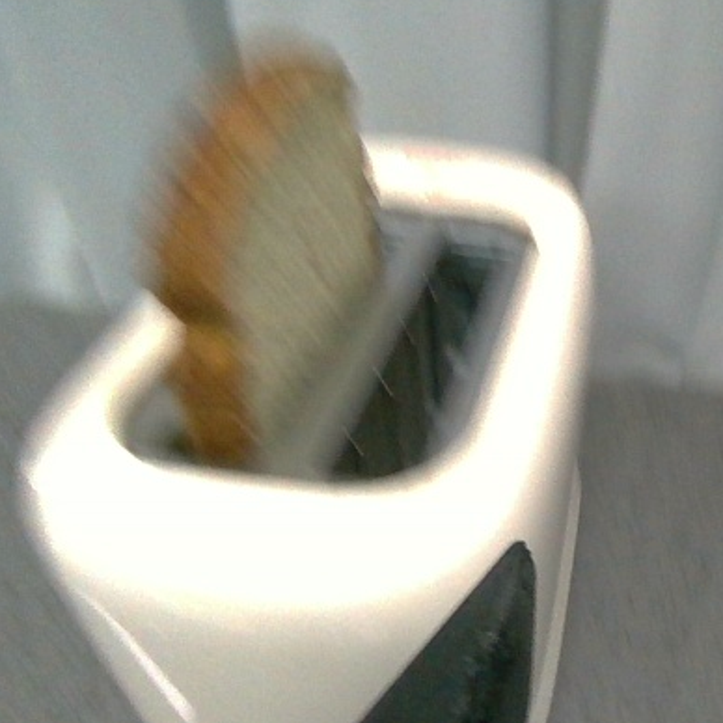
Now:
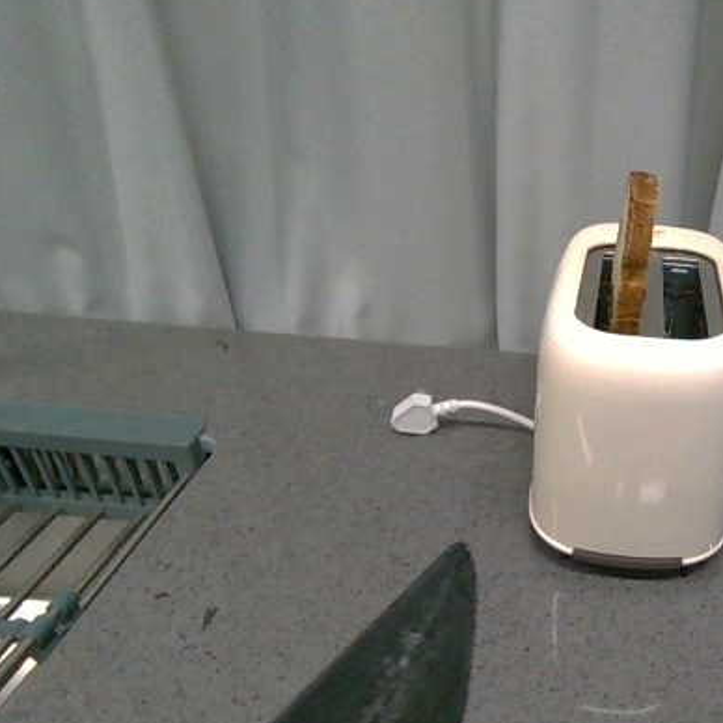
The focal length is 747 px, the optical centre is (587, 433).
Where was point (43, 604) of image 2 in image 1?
out of view
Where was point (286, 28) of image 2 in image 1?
out of view
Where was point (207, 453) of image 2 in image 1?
out of view
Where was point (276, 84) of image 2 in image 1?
out of view
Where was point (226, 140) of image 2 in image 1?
out of view
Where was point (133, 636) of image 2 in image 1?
out of view
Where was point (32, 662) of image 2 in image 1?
out of view
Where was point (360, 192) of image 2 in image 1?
[21, 75]
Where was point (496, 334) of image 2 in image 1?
hidden
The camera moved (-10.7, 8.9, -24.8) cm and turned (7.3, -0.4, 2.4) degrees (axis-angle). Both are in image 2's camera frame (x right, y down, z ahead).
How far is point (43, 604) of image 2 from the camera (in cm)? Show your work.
Match in image 1: out of view, so can't triangulate
Depth ≈ 48.4 cm
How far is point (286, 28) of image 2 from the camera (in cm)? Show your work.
Match in image 1: out of view, so can't triangulate
Depth ≈ 60.6 cm
